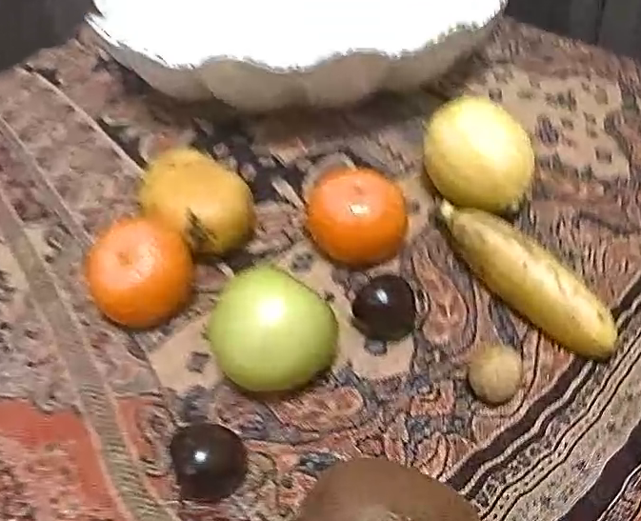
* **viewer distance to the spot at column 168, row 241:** 25 centimeters
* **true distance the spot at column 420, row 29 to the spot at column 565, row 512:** 35 centimeters
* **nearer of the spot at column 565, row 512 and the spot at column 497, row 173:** The spot at column 565, row 512
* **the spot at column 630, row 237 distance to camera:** 28 centimeters
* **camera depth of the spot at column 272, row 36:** 42 centimeters
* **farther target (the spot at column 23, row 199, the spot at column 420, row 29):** The spot at column 420, row 29
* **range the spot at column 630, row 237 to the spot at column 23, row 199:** 35 centimeters
